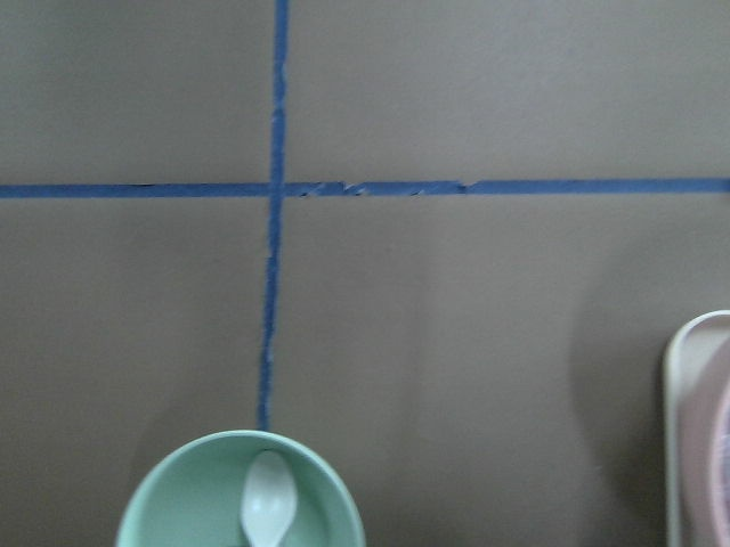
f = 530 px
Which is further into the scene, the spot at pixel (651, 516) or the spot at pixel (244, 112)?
The spot at pixel (244, 112)

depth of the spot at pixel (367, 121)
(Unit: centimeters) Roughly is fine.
37 cm

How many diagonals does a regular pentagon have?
A regular pentagon has five diagonals.

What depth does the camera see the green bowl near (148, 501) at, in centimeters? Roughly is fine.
30 cm

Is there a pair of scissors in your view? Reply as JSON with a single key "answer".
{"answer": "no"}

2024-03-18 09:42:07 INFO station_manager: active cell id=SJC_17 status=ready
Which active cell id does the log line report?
The log line reports the active cell id as SJC_17.

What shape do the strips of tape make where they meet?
A cross

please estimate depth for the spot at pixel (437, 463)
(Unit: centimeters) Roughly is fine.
34 cm

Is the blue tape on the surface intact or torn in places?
The blue tape is torn and ragged in places.

